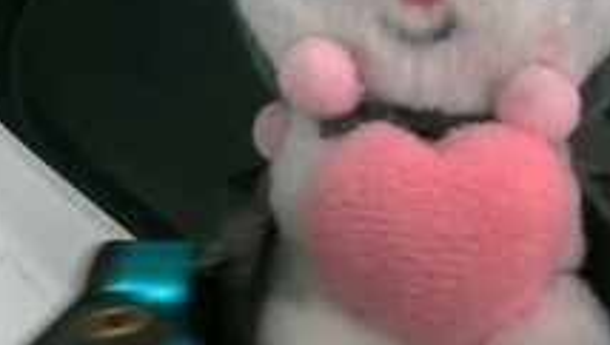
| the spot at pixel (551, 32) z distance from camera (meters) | 0.074 |
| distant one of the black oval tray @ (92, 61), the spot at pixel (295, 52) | black oval tray @ (92, 61) |
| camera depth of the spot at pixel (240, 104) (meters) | 0.235 |
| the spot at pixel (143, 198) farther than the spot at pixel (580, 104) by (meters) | 0.148 |
